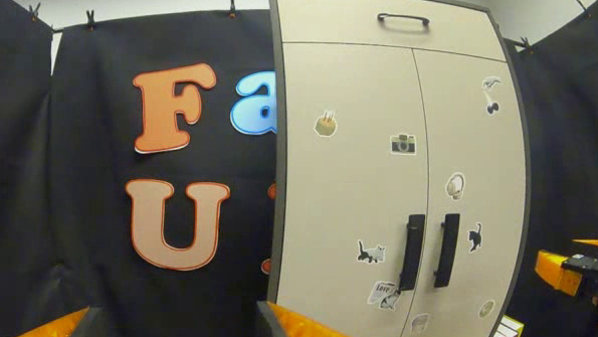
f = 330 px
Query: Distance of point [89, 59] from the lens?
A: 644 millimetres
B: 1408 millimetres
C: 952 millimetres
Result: C
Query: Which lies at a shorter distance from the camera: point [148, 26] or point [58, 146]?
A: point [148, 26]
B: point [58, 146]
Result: B
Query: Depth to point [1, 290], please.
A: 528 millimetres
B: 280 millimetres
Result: A
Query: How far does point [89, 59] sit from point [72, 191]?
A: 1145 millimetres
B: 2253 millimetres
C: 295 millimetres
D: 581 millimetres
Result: D
